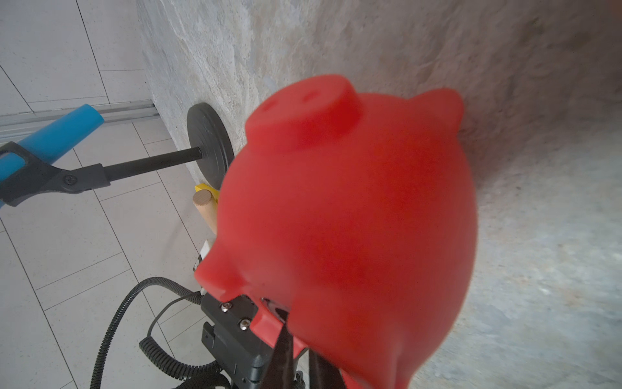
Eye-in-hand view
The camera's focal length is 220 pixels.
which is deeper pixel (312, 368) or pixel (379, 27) pixel (379, 27)
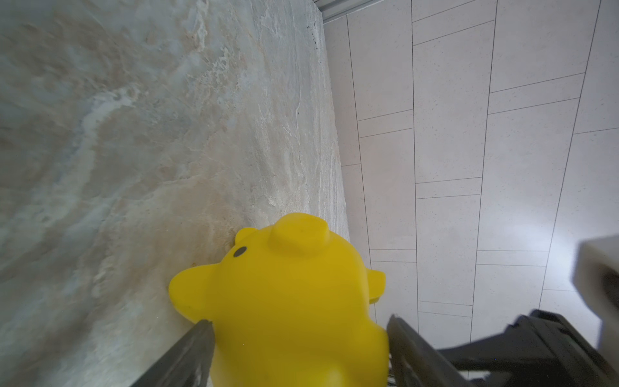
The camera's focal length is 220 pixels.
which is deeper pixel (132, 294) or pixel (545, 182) pixel (545, 182)
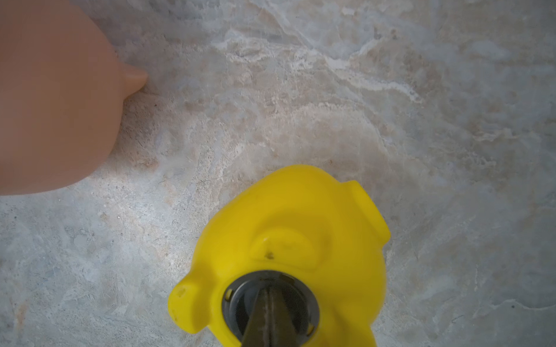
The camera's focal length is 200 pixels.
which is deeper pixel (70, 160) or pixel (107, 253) pixel (107, 253)
